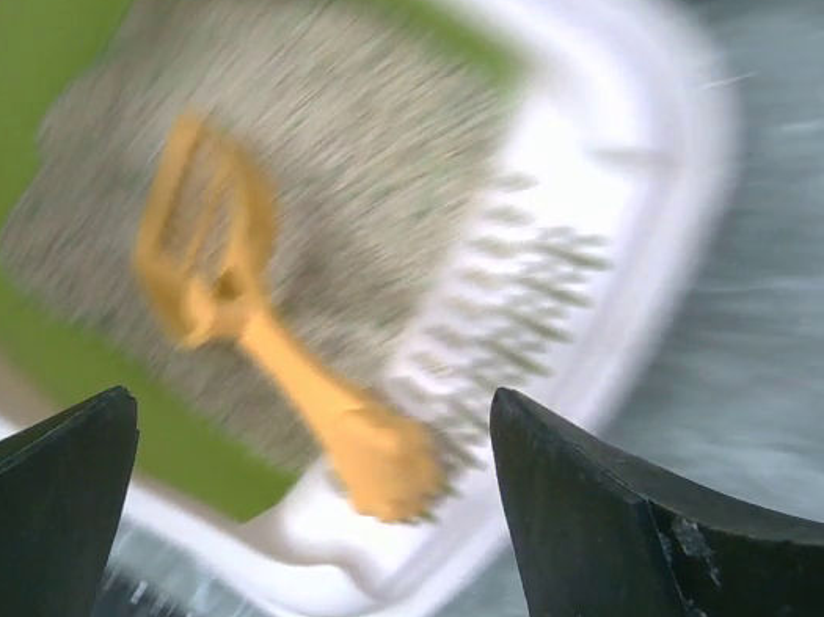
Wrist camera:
1. Does the hand's line of travel pass the scoop handle seen at (369, 446) at a distance of 50mm or less? Answer in JSON.
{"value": false}
2. please estimate depth for the scoop handle seen at (369, 446)
Use millimeters. Answer in JSON.
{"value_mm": 222}
